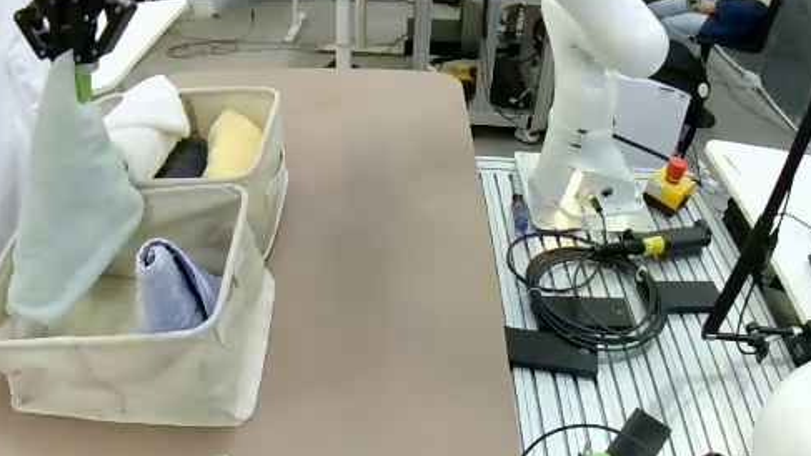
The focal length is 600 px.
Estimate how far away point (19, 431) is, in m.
0.55
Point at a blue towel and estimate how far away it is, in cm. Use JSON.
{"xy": [179, 293], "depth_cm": 47.5}
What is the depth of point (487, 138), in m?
2.62
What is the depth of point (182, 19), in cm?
386.5
